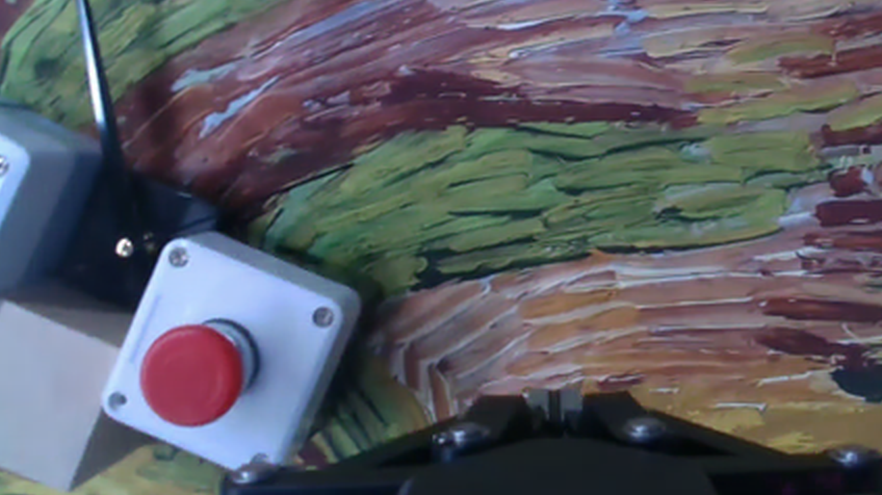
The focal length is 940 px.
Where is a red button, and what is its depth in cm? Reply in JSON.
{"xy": [194, 371], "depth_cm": 31.9}
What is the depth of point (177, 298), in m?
0.348
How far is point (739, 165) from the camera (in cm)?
41.5
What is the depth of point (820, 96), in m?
0.415
